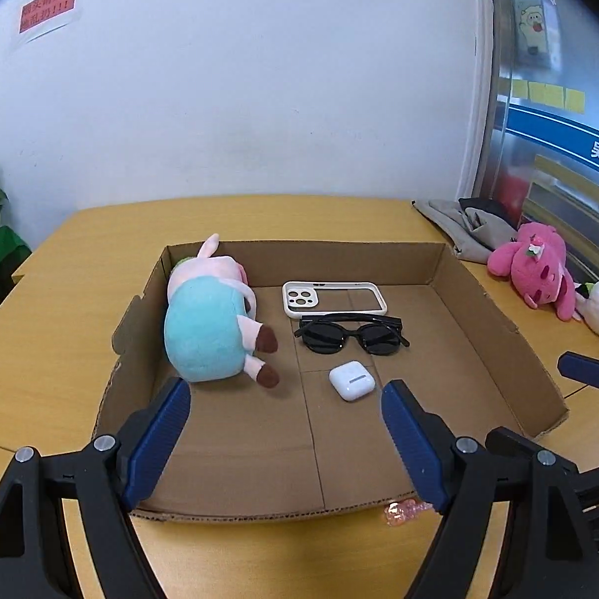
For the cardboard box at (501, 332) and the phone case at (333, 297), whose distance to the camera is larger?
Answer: the phone case
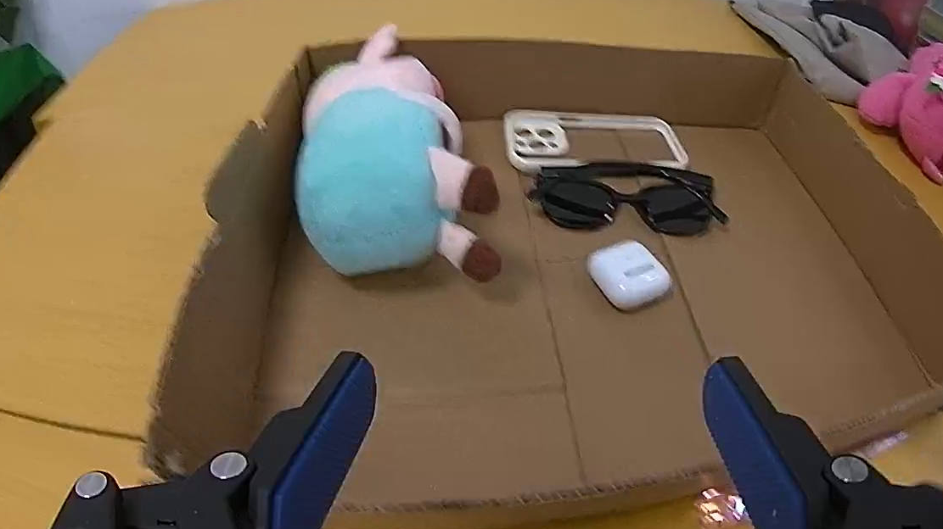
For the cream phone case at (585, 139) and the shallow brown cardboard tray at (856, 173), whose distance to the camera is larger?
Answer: the cream phone case
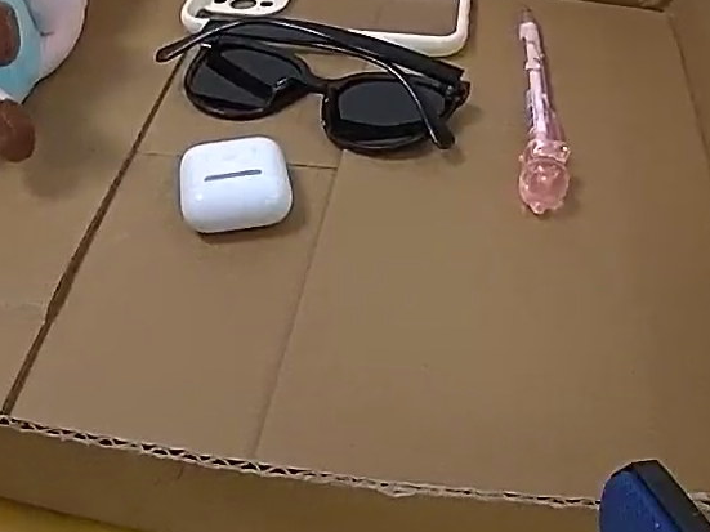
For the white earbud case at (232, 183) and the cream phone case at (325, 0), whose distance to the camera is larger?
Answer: the cream phone case
